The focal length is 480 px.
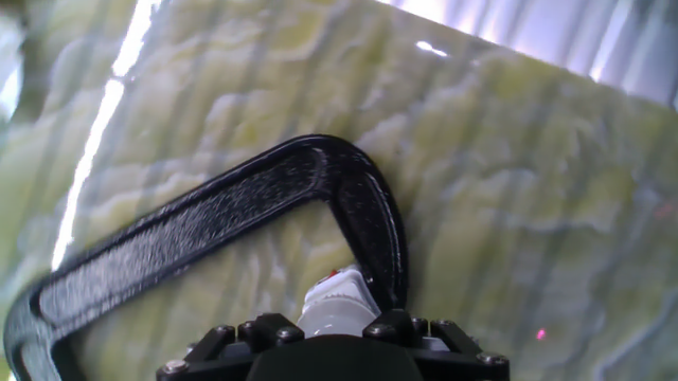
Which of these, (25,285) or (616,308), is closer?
(616,308)

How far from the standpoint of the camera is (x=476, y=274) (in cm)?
32.9

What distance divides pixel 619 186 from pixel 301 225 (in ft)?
0.71

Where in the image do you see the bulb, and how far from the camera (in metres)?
(338,305), 0.248 metres

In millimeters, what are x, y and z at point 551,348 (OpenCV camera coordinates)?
(142, 110, 326)

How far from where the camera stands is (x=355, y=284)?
0.976ft

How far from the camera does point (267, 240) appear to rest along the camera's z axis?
13.38 inches

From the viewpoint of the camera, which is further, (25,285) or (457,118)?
(25,285)

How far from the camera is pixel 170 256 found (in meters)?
0.33

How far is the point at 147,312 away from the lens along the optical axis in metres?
0.35

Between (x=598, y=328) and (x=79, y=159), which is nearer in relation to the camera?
(x=598, y=328)

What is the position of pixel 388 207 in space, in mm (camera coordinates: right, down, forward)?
(30, 15, 317)

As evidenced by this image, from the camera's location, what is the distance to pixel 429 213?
33.1 cm

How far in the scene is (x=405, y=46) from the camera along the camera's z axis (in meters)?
0.33

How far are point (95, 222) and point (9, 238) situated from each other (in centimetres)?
6.8

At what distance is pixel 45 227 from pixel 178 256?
0.353 ft

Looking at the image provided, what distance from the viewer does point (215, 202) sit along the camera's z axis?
0.33 meters

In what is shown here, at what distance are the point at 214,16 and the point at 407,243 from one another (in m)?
0.21
